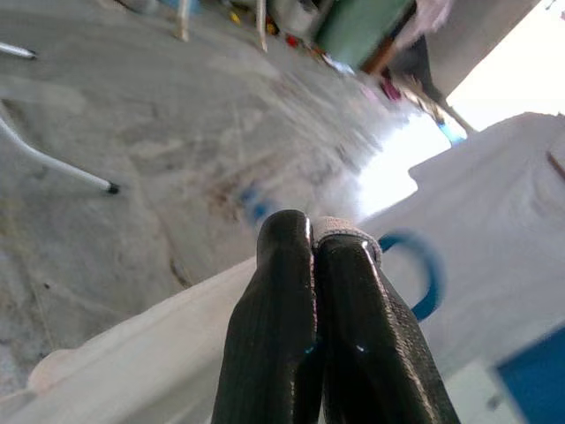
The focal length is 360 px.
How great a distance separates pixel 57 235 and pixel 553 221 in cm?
99.9

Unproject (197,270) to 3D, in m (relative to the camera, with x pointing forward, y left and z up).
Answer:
(0.935, 0.236, -0.154)

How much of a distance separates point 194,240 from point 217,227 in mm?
91

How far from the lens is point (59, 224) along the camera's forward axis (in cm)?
83.5

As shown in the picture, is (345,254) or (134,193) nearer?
(345,254)

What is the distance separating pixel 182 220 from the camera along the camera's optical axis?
1.003 meters

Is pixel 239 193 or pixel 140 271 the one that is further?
pixel 239 193

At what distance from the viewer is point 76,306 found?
2.469ft

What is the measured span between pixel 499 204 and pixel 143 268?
2.609 feet

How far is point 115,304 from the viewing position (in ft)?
2.609

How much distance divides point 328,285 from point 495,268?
0.682 m

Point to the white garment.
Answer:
[160, 345]

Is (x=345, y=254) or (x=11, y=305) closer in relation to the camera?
(x=345, y=254)

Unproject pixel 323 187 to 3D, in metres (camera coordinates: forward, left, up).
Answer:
(1.449, -0.147, 0.098)

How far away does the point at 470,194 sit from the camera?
0.741 metres

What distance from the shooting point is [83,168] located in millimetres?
943

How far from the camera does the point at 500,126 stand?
0.752m

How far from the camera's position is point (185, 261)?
0.934 meters
